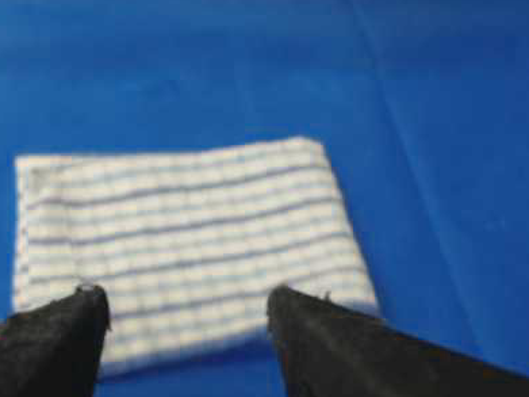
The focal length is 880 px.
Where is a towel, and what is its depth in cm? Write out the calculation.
Position in the image: (187, 236)
Edge pixels: (14, 269), (357, 245)
Apparent size = √((357 - 14)² + (269 - 245)²) = 344 px
Actual size ≈ 18.3 cm
Distance from the camera = focal length · actual size / apparent size = 880 · 18.3 / 344 = 46.8 cm
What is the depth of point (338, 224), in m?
0.480
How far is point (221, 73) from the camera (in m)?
0.574
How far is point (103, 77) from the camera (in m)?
0.568
